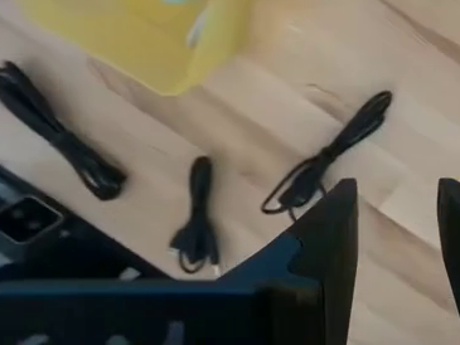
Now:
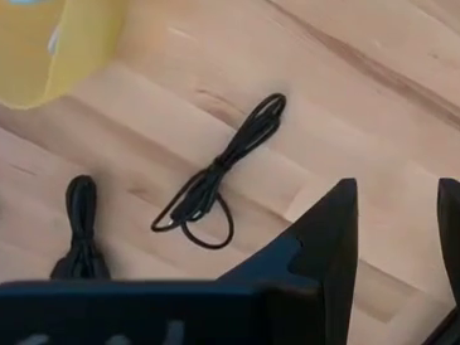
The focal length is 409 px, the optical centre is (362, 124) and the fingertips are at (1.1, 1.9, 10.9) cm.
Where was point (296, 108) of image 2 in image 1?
[402, 106]
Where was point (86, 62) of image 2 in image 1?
[218, 55]
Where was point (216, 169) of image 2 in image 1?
[323, 160]
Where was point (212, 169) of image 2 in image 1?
[319, 159]
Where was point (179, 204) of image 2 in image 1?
[286, 190]
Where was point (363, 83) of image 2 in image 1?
out of view
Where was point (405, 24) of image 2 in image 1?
out of view
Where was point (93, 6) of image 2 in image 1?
[229, 5]
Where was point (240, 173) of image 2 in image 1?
[342, 164]
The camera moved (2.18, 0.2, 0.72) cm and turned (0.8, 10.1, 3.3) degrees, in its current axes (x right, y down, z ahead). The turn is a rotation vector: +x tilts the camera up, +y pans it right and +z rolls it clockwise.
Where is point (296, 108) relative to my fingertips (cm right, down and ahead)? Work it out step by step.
In image 1: (402, 106)
Lens distortion: small
Without the rotation = (402, 106) rotated by (-0.8, -10.1, -3.3) degrees = (329, 112)
Disparity in x = 329 − 296 = 33 px
Pixels from centre = 329 − 362 = -33 px
Depth = (focal length × move right − pixels from centre × move ahead) / disparity = (409 × 2.18 − (-33) × 0.72) / 33 = (891.62 − (-23.76)) / 33 = 915.38 / 33 = 27.7 cm
Right of the camera = (x − centre x) × depth / focal length = (296 − 362) × 27.7 / 409 = -4.5 cm
Down from the camera = (y − centre y) × depth / focal length = (108 − 124) × 27.7 / 409 = -1.1 cm
From the fingertips = (right, down, depth) − fingertips = (-4.5, -1.1, 27.7) − (1.1, 1.9, 10.9) = (-5.6, -3.0, 16.8) cm
Between the fingers? no
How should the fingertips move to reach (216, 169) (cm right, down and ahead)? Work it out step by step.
In image 1: (323, 160)
Lens distortion: small
Without the rotation = (323, 160) rotated by (-0.8, -10.1, -3.3) degrees = (251, 171)
Disparity in x = 251 − 216 = 35 px
Pixels from centre = 251 − 362 = -111 px
Depth = (focal length × move right − pixels from centre × move ahead) / disparity = (409 × 2.18 − (-111) × 0.72) / 35 = (891.62 − (-79.92)) / 35 = 971.54 / 35 = 27.8 cm
Right of the camera = (x − centre x) × depth / focal length = (216 − 362) × 27.8 / 409 = -9.9 cm
Down from the camera = (y − centre y) × depth / focal length = (169 − 124) × 27.8 / 409 = 3.1 cm
From the fingertips = (right, down, depth) − fingertips = (-9.9, 3.1, 27.8) − (1.1, 1.9, 10.9) = (-11.0, 1.2, 16.9) cm
Between the fingers? no
